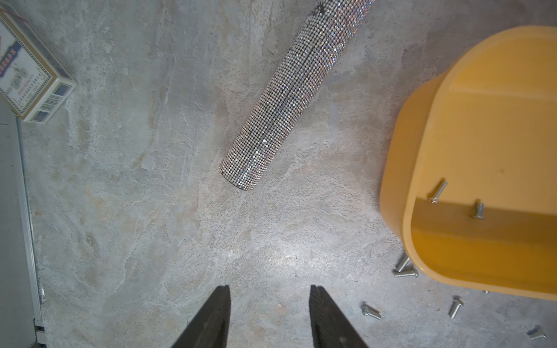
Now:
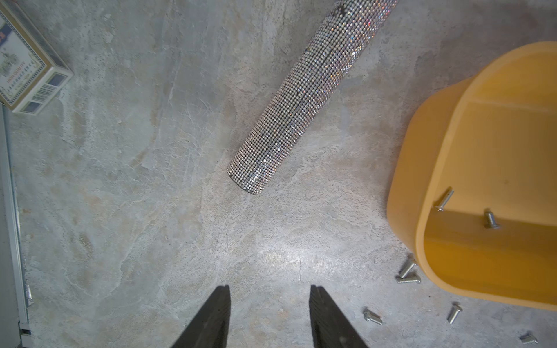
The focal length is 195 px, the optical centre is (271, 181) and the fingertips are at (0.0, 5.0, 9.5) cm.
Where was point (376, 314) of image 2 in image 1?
[374, 309]
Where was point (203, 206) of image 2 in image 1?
[200, 204]
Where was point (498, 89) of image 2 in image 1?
[488, 77]
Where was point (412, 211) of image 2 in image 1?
[400, 203]
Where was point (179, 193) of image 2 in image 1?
[176, 192]
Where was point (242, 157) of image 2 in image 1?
[232, 154]
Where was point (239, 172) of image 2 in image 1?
[230, 170]
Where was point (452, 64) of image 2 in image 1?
[440, 55]
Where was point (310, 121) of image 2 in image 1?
[297, 117]
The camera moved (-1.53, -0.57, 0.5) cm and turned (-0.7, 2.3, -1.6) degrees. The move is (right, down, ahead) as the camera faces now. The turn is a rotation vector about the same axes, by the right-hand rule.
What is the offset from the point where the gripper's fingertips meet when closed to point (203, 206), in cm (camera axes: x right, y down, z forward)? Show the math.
Match in image 1: (200, 204)
Lens distortion: small
Corrected for the turn = (200, 204) rotated by (0.7, -2.3, 1.6) degrees = (191, 200)
Disparity in x = 191 - 203 = -12 px
Pixels from centre = 191 - 271 = -80 px
Depth = (focal length · move right - pixels from centre · move ahead) / disparity = (195 · (-1.53) - (-80) · 0.5) / (-12) = (-298.35 - (-40)) / (-12) = -258.35 / (-12) = 21.5 cm
Right of the camera ≈ -7.4 cm
Down from the camera ≈ 2.5 cm
Offset = (right, down, depth) - fingertips = (-7.4, 2.5, 21.5) - (0.0, 5.0, 9.5) = (-7.4, -2.5, 12.0) cm
Would closing now pinch that exact spot? no
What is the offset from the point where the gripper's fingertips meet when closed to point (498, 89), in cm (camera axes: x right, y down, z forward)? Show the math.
Match in image 1: (488, 77)
Lens distortion: small
Corrected for the turn = (488, 77) rotated by (0.7, -2.3, 1.6) degrees = (475, 84)
Disparity in x = 475 - 498 = -23 px
Pixels from centre = 475 - 271 = 204 px
Depth = (focal length · move right - pixels from centre · move ahead) / disparity = (195 · (-1.53) - 204 · 0.5) / (-23) = (-298.35 - 102) / (-23) = -400.35 / (-23) = 17.4 cm
Right of the camera ≈ 20.3 cm
Down from the camera ≈ -7.8 cm
Offset = (right, down, depth) - fingertips = (20.3, -7.8, 17.4) - (0.0, 5.0, 9.5) = (20.3, -12.8, 7.9) cm
Would closing now pinch that exact spot? no
